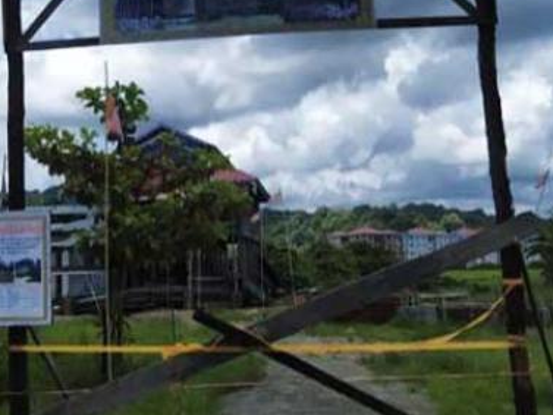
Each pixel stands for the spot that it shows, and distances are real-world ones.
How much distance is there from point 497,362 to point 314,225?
30.2 m

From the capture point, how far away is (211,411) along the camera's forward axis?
1280 centimetres

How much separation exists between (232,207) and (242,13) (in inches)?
231

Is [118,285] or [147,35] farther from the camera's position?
[118,285]

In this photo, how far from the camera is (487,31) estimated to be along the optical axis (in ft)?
27.1

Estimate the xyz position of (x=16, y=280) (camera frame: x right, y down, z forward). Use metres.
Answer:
(-1.98, 0.56, 8.25)

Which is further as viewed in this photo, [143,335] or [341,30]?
[143,335]

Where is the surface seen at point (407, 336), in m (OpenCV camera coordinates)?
(2.56, 2.54, 21.97)

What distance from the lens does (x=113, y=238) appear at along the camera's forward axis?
13.0m

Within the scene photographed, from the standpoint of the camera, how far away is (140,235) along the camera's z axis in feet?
42.6

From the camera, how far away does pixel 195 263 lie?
68.5 feet

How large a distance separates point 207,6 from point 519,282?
10.2 ft

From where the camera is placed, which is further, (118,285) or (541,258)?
(541,258)

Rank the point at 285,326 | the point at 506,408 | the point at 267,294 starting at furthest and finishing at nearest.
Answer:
the point at 267,294
the point at 506,408
the point at 285,326

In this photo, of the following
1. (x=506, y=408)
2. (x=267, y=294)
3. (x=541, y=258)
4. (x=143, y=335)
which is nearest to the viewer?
(x=506, y=408)

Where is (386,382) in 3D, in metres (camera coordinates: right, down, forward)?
(1.50, 2.39, 15.24)

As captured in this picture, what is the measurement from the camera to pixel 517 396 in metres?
8.24

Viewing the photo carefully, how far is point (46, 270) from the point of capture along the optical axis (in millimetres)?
8207

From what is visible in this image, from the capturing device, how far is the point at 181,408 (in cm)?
1232

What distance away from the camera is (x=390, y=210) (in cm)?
6680

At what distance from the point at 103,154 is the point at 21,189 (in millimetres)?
4267

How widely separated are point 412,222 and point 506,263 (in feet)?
187

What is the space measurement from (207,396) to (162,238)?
2.14 m
